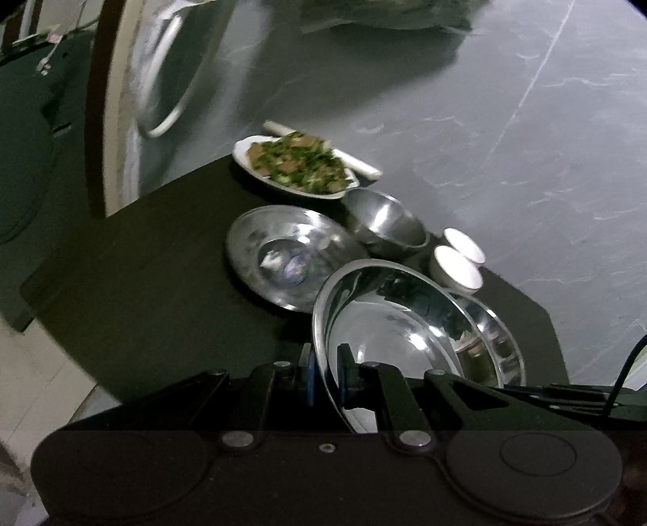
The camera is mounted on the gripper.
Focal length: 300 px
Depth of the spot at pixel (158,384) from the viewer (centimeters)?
18.1
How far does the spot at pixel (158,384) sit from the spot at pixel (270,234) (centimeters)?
20.4
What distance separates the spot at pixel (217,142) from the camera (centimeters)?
56.8
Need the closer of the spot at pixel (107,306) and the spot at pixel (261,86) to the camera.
spot at pixel (107,306)
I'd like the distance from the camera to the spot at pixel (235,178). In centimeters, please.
41.7
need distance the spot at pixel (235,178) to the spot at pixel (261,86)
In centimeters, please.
22.0
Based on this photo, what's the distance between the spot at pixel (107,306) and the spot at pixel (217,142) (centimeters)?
48.3
